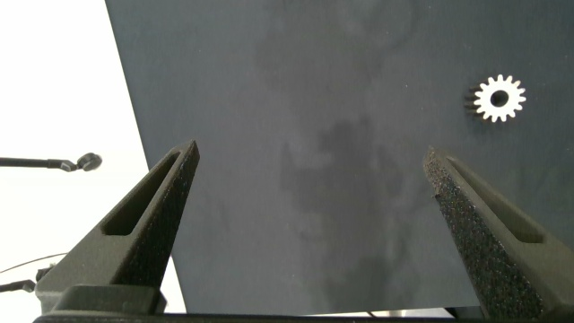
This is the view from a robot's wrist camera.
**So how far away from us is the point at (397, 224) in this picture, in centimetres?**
Maybe 32.8 cm.

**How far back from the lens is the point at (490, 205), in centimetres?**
That's 9.4 cm.

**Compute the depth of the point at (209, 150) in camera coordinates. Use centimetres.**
Approximately 35.8 cm.

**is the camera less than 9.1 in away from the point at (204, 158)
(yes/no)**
No

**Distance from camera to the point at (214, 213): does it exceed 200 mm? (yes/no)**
Yes

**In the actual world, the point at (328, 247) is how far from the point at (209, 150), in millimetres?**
Roughly 186 mm in a straight line.

